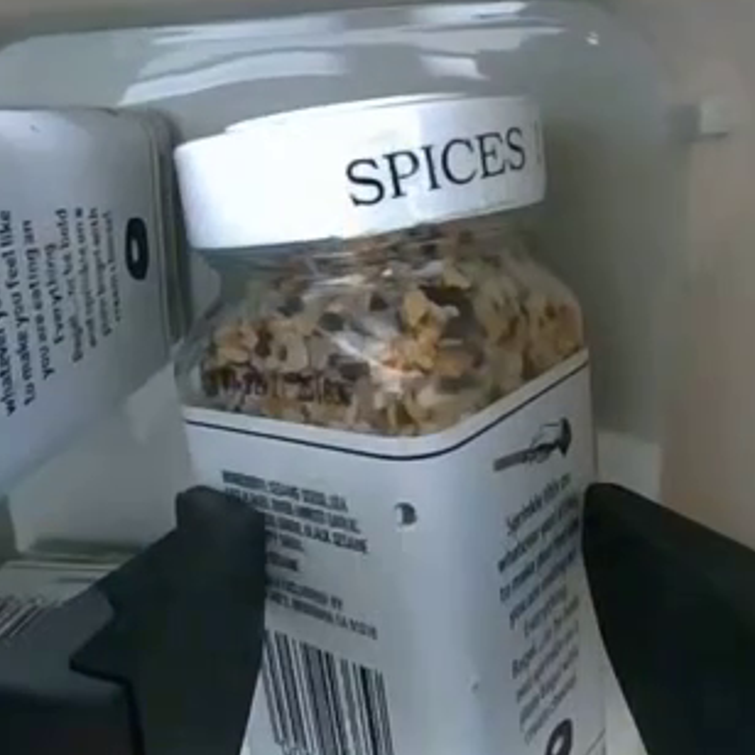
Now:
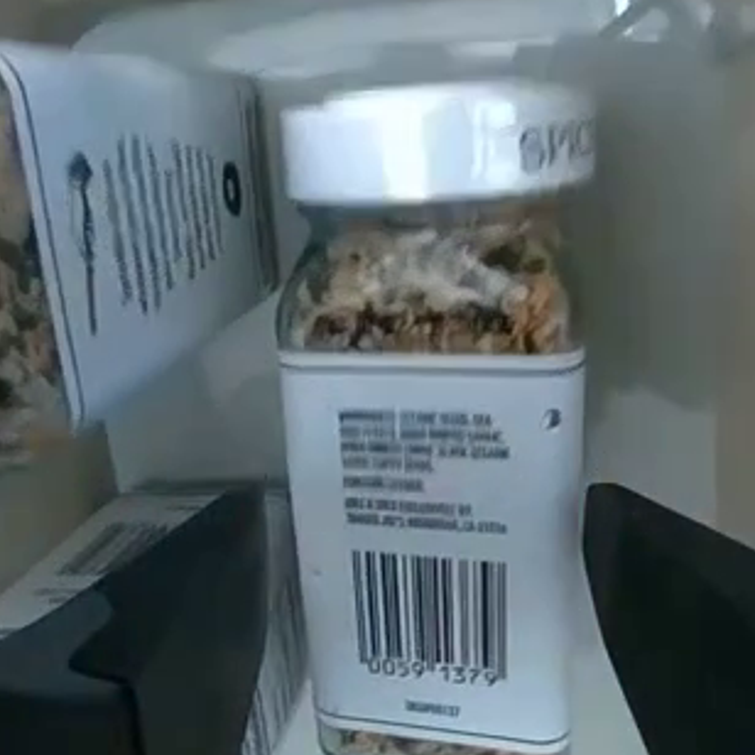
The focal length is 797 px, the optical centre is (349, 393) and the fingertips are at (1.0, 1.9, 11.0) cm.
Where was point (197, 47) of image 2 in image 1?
[118, 81]
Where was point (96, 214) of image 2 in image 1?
out of view
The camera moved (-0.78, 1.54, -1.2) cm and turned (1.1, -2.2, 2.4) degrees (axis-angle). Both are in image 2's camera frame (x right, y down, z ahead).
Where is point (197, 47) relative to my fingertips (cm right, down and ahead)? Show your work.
Same point in image 1: (118, 81)
Lens distortion: small
Corrected for the turn = (118, 81) rotated by (-1.1, 2.2, -2.4) degrees = (140, 111)
Parallax in y = 111 − 47 = 64 px
Pixels from centre = 111 − 393 = -282 px
Depth = (focal length × move down − pixels from centre × move ahead) / parallax = (797 × 1.54 − (-282) × (-1.2)) / 64 = (1227.38 − 338.4) / 64 = 888.98 / 64 = 13.9 cm
Right of the camera = (x − centre x) × depth / focal length = (197 − 349) × 13.9 / 797 = -2.7 cm
Down from the camera = (y − centre y) × depth / focal length = (47 − 393) × 13.9 / 797 = -6.0 cm
From the fingertips = (right, down, depth) − fingertips = (-2.7, -6.0, 13.9) − (1.0, 1.9, 11.0) = (-3.7, -7.9, 2.9) cm
Would closing now pinch that exact spot? no
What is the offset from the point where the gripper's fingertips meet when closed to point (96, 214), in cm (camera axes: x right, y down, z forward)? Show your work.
Same point in image 1: out of view, so can't triangulate
Depth ≈ 9.0 cm
Right of the camera = (x − centre x) × depth / focal length = (96 − 349) × 9.0 / 797 = -2.9 cm
Down from the camera = (y − centre y) × depth / focal length = (214 − 393) × 9.0 / 797 = -2.0 cm
From the fingertips = (right, down, depth) − fingertips = (-2.9, -2.0, 9.0) − (1.0, 1.9, 11.0) = (-3.9, -3.9, -2.0) cm
Would closing now pinch that exact spot? no
